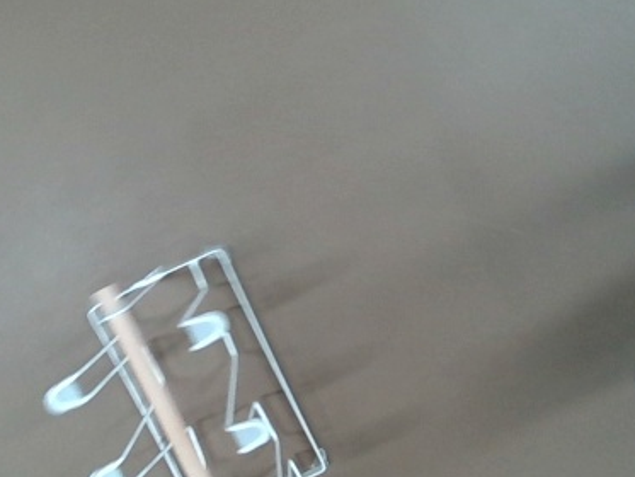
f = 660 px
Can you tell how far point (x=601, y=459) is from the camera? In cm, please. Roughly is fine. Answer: Close to 63 centimetres.
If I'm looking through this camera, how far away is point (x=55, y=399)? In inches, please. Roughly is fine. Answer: Depth: 17 inches.
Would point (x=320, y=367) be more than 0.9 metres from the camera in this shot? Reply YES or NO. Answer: NO.
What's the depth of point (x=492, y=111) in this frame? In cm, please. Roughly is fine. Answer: Approximately 60 centimetres.
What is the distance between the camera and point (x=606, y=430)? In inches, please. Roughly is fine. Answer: Estimated at 25 inches.
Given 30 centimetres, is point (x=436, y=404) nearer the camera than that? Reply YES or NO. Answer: NO.
